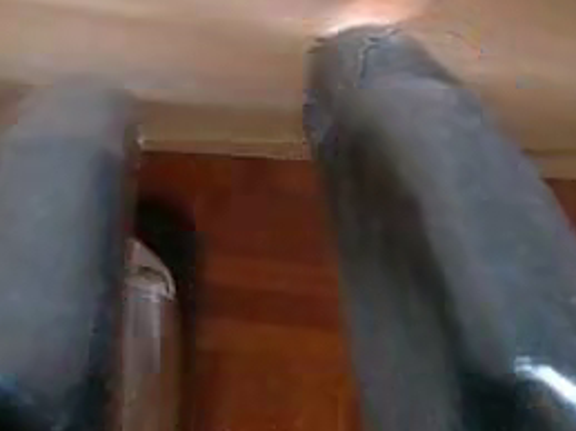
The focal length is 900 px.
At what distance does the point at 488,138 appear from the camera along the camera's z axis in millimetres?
75

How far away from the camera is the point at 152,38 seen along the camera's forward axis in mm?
282

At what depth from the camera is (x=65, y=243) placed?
65 millimetres

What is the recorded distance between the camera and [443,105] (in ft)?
0.255

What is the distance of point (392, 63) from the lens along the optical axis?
8.6 cm

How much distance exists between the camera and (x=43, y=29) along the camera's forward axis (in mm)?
279

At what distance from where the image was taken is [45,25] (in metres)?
0.278

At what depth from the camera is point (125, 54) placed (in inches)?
11.17
